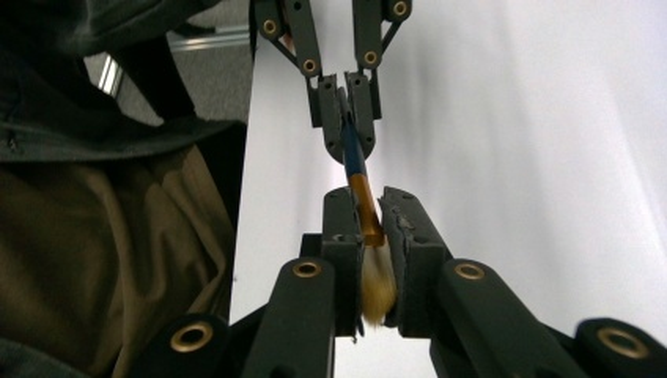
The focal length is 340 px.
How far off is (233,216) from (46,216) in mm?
158

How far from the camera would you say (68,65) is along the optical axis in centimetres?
34.1

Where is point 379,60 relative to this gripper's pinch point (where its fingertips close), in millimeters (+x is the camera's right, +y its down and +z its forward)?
(12, -65, 42)

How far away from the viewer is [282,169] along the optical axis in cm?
26.0

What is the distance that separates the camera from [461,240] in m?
0.221

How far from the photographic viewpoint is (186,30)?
1.173 m

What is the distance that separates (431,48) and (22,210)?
1.148ft

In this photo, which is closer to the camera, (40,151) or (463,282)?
(463,282)

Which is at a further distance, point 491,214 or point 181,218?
point 181,218

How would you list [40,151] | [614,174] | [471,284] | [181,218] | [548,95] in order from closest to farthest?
[471,284] < [614,174] < [548,95] < [40,151] < [181,218]

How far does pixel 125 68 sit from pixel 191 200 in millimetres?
226

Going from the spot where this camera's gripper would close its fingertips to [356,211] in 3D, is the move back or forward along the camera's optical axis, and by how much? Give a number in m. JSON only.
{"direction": "back", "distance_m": 0.021}

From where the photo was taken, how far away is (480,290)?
6.2 cm

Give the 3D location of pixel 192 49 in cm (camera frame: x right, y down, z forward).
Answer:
(-48.9, -48.6, 118.6)

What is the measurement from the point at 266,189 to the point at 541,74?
8.84 inches

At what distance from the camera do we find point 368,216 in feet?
0.305

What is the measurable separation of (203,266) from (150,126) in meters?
0.219

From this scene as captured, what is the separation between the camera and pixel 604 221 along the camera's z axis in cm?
21.2

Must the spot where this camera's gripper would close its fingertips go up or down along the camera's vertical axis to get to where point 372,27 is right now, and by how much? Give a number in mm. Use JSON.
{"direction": "up", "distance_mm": 76}

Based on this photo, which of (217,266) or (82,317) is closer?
(82,317)

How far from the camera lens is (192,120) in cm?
49.7

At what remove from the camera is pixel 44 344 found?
0.814ft

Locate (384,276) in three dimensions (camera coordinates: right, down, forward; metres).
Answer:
(0.012, 0.021, 0.082)

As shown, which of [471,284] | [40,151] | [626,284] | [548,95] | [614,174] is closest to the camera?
[471,284]

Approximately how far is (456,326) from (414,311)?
0.016 metres

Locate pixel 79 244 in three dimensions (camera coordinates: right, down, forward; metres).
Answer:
(-0.208, 0.046, 0.278)

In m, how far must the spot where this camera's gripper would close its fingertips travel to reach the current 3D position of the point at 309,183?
0.143
